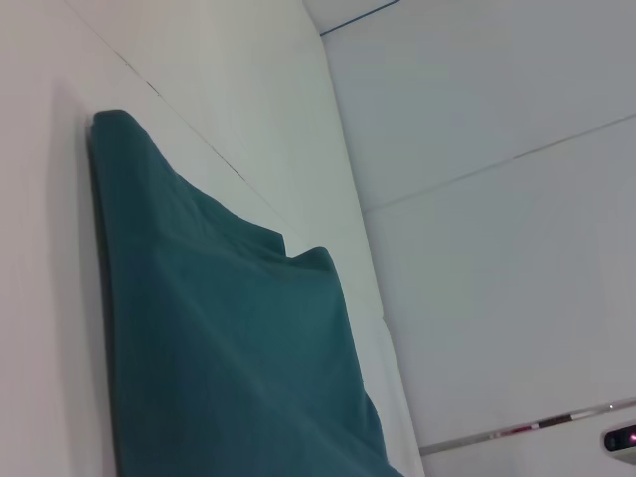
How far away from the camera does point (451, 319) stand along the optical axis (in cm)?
86.1

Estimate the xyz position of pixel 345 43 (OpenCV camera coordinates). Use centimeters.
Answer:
(6.2, -36.1, 110.0)

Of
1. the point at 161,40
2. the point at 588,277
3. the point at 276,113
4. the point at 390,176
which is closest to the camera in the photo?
the point at 161,40

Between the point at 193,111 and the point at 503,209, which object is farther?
the point at 503,209

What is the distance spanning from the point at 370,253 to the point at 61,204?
2.287ft

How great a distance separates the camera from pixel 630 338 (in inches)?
30.00

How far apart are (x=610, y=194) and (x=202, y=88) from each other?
598 millimetres

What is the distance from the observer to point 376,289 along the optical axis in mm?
891

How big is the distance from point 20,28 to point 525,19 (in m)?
0.861

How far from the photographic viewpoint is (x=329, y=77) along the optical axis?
1.077 m

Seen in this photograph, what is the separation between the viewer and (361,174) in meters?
1.008

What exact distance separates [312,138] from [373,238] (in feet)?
0.725

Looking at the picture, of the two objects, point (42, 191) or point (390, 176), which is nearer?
point (42, 191)

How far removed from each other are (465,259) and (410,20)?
445mm

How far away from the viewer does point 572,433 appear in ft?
2.481

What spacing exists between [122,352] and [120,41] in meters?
0.207

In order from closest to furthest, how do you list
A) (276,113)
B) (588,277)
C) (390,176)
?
(276,113) → (588,277) → (390,176)

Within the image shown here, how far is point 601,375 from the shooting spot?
2.504ft

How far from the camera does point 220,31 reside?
0.581 m

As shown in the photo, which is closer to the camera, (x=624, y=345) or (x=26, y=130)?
(x=26, y=130)

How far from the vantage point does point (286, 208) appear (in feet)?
1.958

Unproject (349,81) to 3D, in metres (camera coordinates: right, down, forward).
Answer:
(0.068, -0.285, 1.075)

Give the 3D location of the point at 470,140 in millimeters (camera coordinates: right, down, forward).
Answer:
(246, -157, 937)
